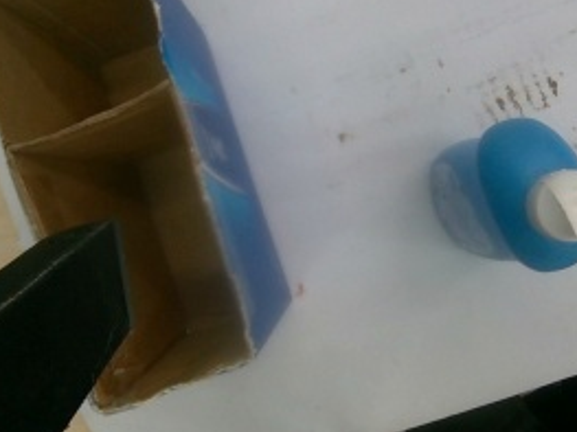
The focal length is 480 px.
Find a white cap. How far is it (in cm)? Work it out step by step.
Pixel: (567, 198)
Opposite edges: (567, 172), (567, 240)
Size in the image = 240 − 172 = 68 px
True size ≈ 3.1 cm
Depth = focal length × true size / size in the image = 480 × 3.1 / 68 = 21.9 cm
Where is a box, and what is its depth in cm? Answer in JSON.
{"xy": [69, 148], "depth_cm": 28.2}
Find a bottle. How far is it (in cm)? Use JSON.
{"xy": [518, 196], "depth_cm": 23.2}
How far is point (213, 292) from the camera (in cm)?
40.9
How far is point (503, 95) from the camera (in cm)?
39.8
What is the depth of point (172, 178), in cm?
40.9
